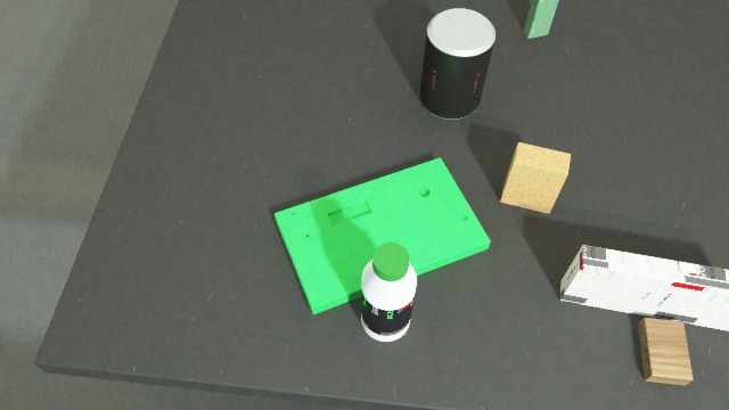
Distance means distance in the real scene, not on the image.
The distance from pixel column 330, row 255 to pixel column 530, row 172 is 0.218 m.
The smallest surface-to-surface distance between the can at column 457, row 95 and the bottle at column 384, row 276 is 0.238 m.
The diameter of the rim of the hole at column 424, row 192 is 0.012 m.
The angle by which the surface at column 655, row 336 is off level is 0 degrees.
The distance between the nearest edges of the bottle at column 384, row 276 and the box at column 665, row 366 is 0.221 m.
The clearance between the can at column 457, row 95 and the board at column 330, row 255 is 0.067 m.
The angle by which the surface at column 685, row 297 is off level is 90 degrees.
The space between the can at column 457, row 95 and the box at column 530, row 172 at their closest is 0.099 m.
